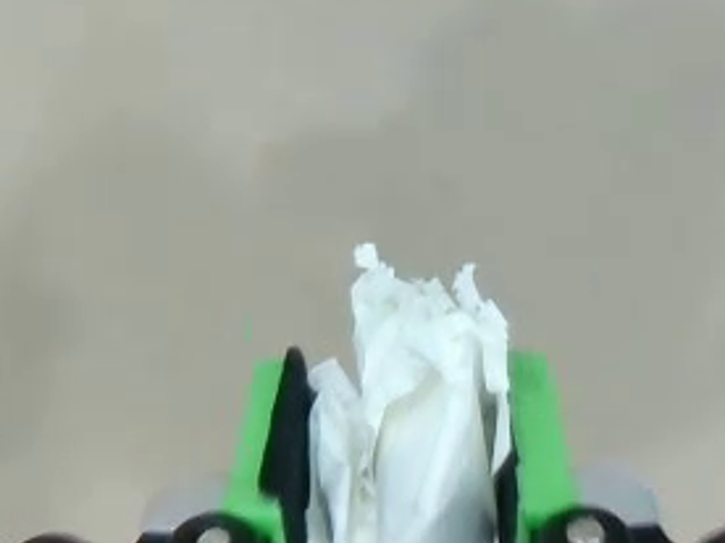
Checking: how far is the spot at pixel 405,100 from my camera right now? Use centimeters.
It's about 30.7 cm away.
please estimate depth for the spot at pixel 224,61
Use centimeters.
30.9 cm, roughly.
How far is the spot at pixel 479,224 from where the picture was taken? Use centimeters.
Around 31.8 cm.
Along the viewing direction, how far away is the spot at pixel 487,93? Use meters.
Estimated at 0.304 m.
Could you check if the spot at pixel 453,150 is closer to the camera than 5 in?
no
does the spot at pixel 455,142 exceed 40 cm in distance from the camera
no
